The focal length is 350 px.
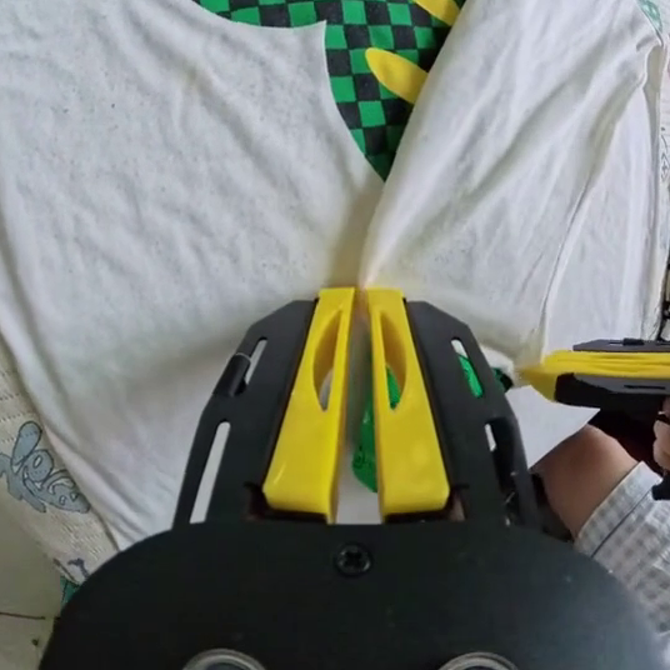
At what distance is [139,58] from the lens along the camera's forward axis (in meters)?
0.109

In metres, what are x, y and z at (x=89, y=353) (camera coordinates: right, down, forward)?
(-0.123, 0.013, 0.154)

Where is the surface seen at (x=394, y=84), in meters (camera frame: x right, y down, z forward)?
(0.028, -0.125, 0.146)

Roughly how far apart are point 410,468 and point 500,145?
193 millimetres

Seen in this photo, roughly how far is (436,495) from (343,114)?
16.0 centimetres

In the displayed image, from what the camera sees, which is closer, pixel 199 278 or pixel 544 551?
pixel 544 551

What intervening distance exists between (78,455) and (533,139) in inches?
13.33

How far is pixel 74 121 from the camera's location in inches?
4.42

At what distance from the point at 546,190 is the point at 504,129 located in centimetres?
5.7

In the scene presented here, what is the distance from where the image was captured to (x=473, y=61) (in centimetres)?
14.1

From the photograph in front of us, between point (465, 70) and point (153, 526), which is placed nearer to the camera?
point (465, 70)

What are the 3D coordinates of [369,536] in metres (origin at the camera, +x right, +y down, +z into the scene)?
(0.005, 0.034, 0.054)

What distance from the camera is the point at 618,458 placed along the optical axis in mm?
384

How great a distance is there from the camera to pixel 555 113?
0.565 feet

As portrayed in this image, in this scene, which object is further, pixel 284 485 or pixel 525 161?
pixel 525 161

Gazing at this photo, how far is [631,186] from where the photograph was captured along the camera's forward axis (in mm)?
234

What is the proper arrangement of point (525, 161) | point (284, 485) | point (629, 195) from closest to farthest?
point (284, 485), point (525, 161), point (629, 195)

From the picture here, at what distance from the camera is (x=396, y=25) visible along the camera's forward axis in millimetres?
132

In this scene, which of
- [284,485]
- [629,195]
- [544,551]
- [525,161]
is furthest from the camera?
[629,195]

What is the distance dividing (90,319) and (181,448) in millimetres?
86

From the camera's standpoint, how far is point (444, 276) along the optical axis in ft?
0.653

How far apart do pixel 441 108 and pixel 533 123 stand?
0.253ft

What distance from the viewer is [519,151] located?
17.7cm
